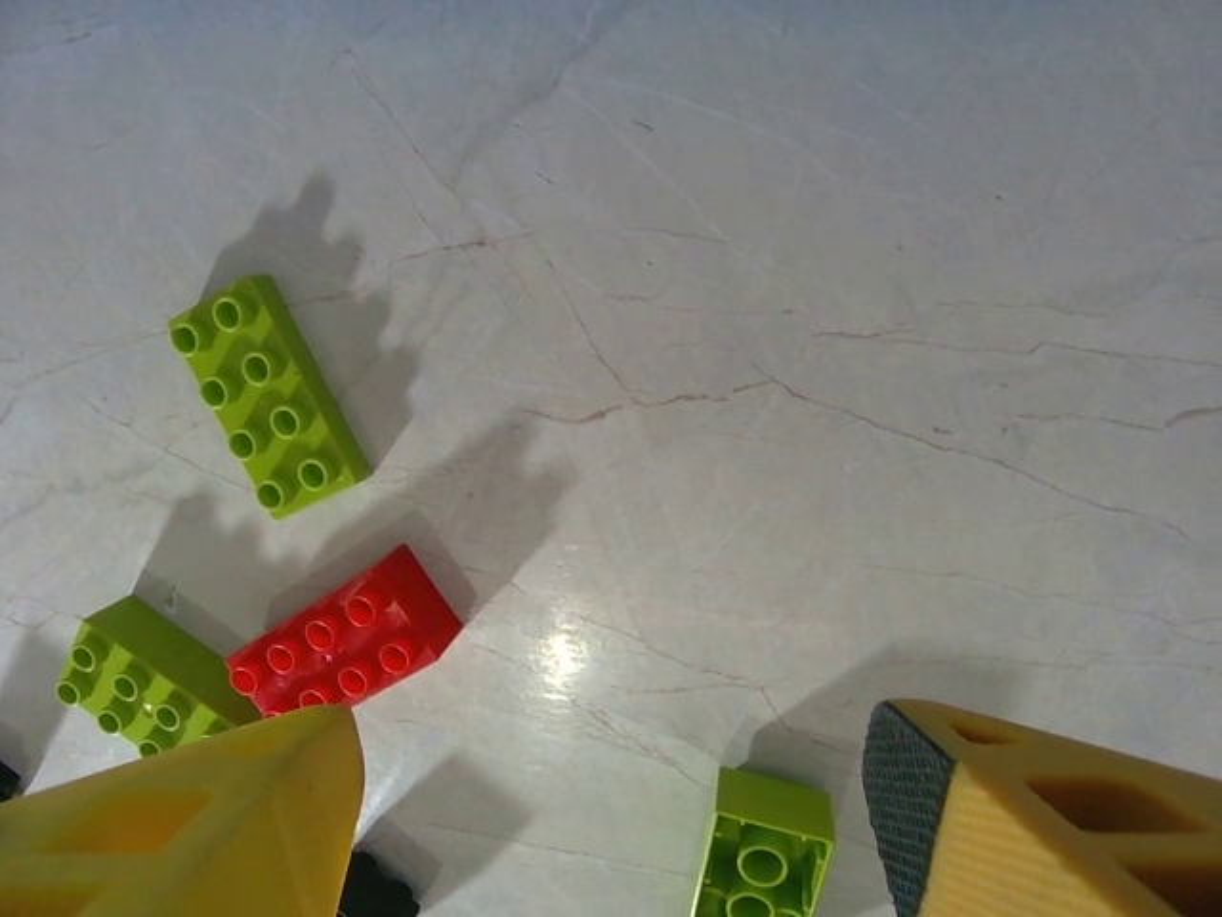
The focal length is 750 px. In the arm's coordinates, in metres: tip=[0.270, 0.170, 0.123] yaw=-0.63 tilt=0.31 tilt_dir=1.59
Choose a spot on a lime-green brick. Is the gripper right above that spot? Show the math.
Lime-green brick: at (774, 830)
Where the gripper would land: (689, 503)
Gap right in the image ≈ 0.025 m
Gap up in the image ≈ -0.087 m
Image right, in the arm's axes = (cos(yaw), sin(yaw)) = (cos(-0.63), sin(-0.63)) = (0.808, -0.589)
Image up, in the arm's axes = (-sin(yaw), cos(yaw)) = (0.589, 0.808)
Move = gap right * image right + gap up * image up = 0.025 * (0.808, -0.589) + (-0.087) * (0.589, 0.808) = (-0.031, -0.085) m
Target = tip + move = (0.270, 0.170) + (-0.031, -0.085) = (0.239, 0.085) m
Length of the move = sqrt((-0.031)^2 + (-0.085)^2) = 0.090 m
Lined up (within 0.02 m)? 0.090 >= 0.02, so no
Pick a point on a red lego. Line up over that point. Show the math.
Red lego: at (384, 625)
Where the gripper would land: (689, 503)
Gap right in the image ≈ -0.083 m
Gap up in the image ≈ -0.034 m
Image right, in the arm's axes = (cos(yaw), sin(yaw)) = (cos(-0.63), sin(-0.63)) = (0.808, -0.589)
Image up, in the arm's axes = (-sin(yaw), cos(yaw)) = (0.589, 0.808)
Move = gap right * image right + gap up * image up = -0.083 * (0.808, -0.589) + (-0.034) * (0.589, 0.808) = (-0.087, 0.021) m
Target = tip + move = (0.270, 0.170) + (-0.087, 0.021) = (0.183, 0.191) m
Length of the move = sqrt((-0.087)^2 + 0.021^2) = 0.089 m
Lined up before the move (within 0.02 m)? 0.089 >= 0.02, so no
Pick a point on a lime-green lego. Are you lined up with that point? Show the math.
Lime-green lego: at (239, 339)
Where the gripper would land: (689, 503)
Gap right in the image ≈ -0.123 m
Gap up in the image ≈ 0.044 m
Image right, in the arm's axes = (cos(yaw), sin(yaw)) = (cos(-0.63), sin(-0.63)) = (0.808, -0.589)
Image up, in the arm's axes = (-sin(yaw), cos(yaw)) = (0.589, 0.808)
Move = gap right * image right + gap up * image up = -0.123 * (0.808, -0.589) + 0.044 * (0.589, 0.808) = (-0.073, 0.108) m
Target = tip + move = (0.270, 0.170) + (-0.073, 0.108) = (0.197, 0.278) m
Length of the move = sqrt((-0.073)^2 + 0.108^2) = 0.130 m
Lined up (within 0.02 m)? 0.130 >= 0.02, so no
